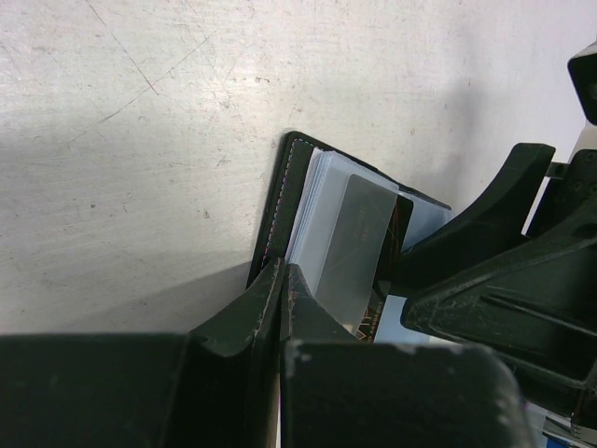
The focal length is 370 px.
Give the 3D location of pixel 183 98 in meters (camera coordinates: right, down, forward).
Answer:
(-0.037, -0.042, 0.118)

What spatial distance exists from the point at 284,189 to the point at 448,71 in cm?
15.8

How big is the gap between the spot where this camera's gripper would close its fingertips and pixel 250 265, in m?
0.014

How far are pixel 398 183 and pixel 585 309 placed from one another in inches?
4.10

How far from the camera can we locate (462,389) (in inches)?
1.22

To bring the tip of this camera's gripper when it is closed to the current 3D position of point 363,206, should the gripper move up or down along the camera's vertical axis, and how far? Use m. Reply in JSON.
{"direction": "up", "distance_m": 0.027}

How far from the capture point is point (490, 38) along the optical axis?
0.882ft

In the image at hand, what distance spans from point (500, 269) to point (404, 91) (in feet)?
0.357

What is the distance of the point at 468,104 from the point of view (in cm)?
26.0

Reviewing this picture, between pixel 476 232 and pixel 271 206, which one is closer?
pixel 271 206

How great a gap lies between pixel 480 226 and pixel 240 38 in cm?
15.3

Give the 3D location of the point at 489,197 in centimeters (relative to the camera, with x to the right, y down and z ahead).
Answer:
(10.8, -1.7, 20.4)

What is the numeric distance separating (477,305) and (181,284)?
0.398ft

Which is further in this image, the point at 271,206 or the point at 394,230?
the point at 394,230

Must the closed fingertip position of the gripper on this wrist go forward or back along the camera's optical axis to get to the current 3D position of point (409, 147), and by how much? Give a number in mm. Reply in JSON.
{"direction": "forward", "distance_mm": 64}

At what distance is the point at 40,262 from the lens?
98 mm

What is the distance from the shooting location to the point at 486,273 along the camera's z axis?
154 millimetres

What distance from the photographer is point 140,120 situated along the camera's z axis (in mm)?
110

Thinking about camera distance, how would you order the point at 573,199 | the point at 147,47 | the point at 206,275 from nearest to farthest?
the point at 147,47 < the point at 206,275 < the point at 573,199

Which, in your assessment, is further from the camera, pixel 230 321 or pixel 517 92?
pixel 517 92

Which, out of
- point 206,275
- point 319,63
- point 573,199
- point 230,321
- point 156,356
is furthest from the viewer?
point 573,199

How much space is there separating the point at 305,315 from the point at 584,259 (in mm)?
131

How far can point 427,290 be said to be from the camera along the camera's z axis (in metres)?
0.159

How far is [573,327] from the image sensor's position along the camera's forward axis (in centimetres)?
15.1

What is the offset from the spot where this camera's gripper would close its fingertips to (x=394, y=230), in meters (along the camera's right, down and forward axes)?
(0.056, -0.016, 0.042)

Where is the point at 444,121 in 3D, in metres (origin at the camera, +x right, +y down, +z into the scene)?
(0.097, -0.070, 0.239)

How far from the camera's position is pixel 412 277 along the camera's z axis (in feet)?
0.646
